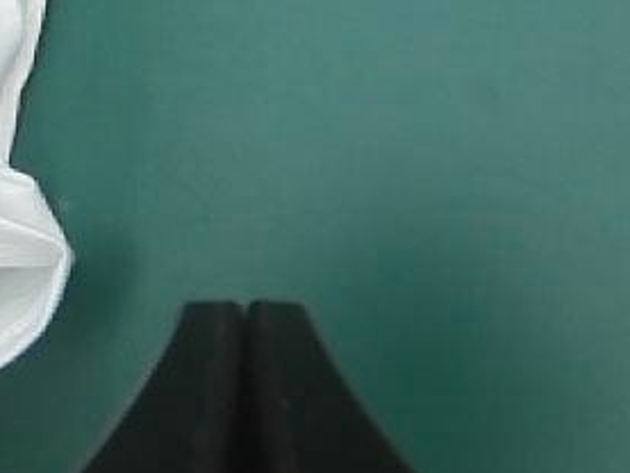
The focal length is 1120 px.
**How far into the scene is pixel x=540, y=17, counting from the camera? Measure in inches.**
about 11.2in

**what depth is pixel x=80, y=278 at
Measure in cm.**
about 29.1cm

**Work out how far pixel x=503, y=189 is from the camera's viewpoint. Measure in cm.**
about 28.4cm

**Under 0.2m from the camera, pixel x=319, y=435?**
yes

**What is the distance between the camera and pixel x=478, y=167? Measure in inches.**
about 11.2in

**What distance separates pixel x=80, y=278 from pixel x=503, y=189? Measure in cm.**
about 11.0cm

